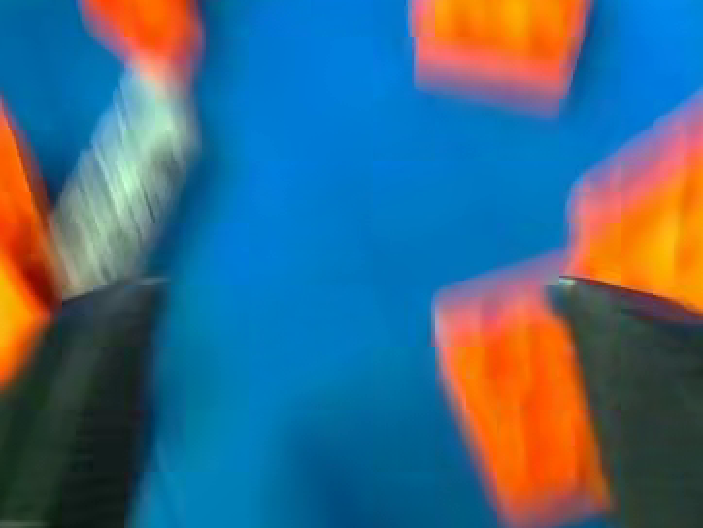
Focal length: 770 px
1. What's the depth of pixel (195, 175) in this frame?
15.6 centimeters, roughly.
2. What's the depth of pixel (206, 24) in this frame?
17.2 centimeters, roughly.
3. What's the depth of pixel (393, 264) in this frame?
14.8 centimeters, roughly.
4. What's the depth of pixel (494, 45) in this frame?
16.9 centimeters, roughly.
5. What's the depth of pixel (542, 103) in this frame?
16.6 centimeters, roughly.
